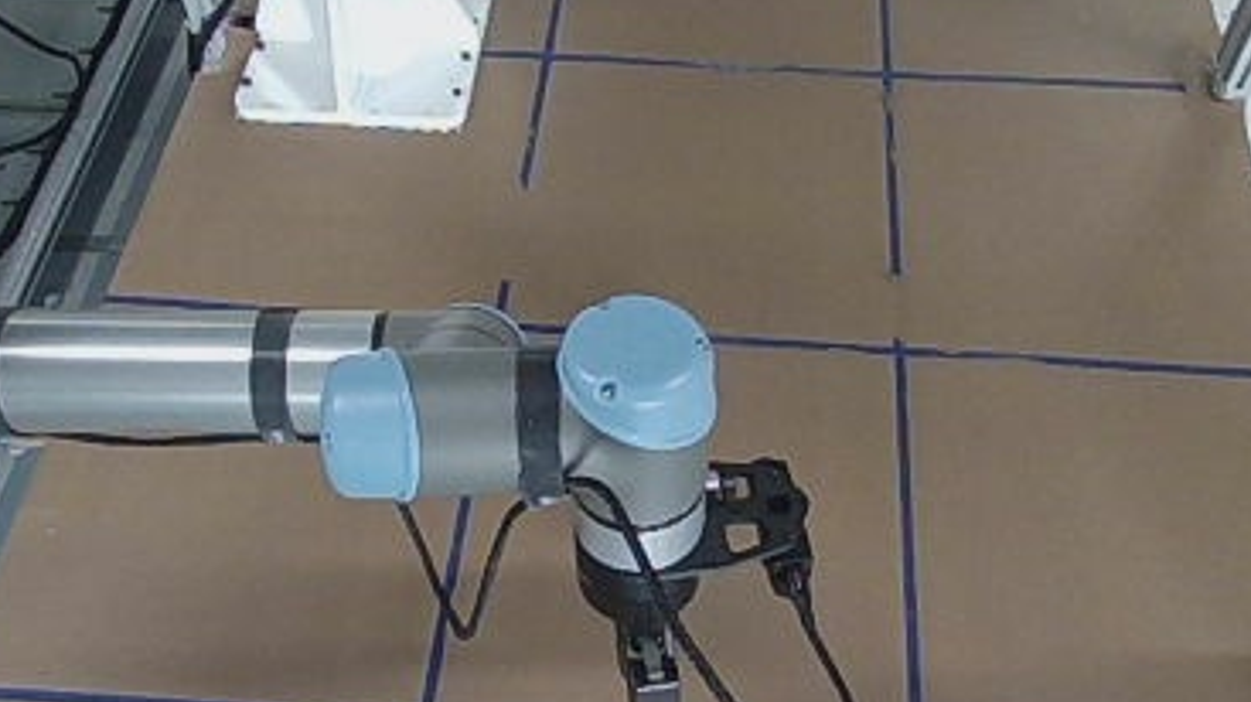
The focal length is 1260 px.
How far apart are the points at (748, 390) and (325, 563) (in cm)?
42.0
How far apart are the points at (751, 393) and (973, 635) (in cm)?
30.4
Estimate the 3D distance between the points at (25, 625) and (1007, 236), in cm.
100.5
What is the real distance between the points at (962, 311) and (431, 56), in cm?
67.5
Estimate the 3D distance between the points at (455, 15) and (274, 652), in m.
0.763
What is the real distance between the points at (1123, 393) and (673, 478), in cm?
72.4
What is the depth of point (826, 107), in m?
1.439
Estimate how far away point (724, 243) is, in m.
1.317
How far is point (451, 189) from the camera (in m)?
1.360
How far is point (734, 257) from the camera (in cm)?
130.8
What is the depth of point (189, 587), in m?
1.091
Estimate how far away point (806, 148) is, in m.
1.400
